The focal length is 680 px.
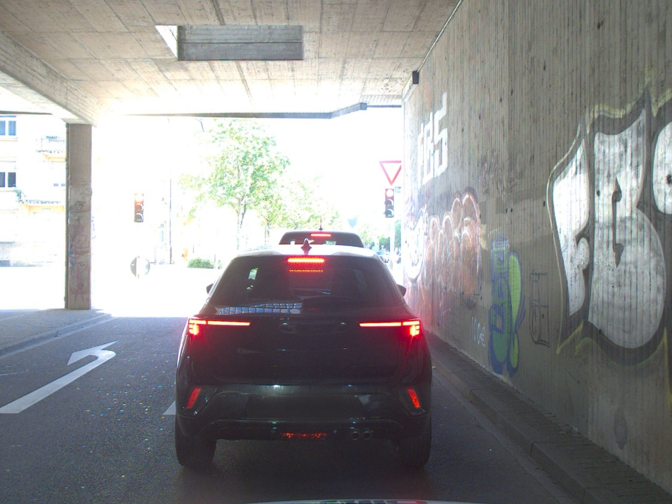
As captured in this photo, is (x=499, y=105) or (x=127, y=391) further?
(x=499, y=105)

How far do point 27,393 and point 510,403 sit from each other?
16.1ft

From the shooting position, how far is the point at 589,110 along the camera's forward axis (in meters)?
5.47

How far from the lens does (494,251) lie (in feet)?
26.8

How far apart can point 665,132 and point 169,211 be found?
2303 inches

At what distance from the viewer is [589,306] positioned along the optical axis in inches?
215

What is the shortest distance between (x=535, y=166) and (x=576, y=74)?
1217 mm

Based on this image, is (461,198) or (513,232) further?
(461,198)

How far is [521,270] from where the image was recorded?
23.4ft

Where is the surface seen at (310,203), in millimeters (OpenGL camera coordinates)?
(-2970, 5213, -77415)

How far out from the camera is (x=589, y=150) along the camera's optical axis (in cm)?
538

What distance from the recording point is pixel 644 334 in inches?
179

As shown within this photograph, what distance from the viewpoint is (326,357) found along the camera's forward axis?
4262 millimetres

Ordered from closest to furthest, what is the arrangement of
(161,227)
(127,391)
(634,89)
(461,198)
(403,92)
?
(634,89), (127,391), (461,198), (403,92), (161,227)

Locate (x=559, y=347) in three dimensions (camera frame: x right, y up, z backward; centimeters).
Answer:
(197, -80, -600)

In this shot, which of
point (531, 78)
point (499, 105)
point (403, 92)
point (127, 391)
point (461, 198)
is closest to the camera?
point (531, 78)

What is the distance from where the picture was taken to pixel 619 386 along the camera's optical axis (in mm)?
4857

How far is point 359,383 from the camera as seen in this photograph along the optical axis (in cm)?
419

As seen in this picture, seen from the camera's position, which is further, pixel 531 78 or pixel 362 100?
pixel 362 100

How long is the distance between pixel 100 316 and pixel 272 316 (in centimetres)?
1086

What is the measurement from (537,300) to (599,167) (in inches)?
66.6

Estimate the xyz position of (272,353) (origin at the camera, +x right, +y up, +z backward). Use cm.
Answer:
(-40, -61, -429)

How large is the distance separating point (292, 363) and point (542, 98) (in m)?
3.78
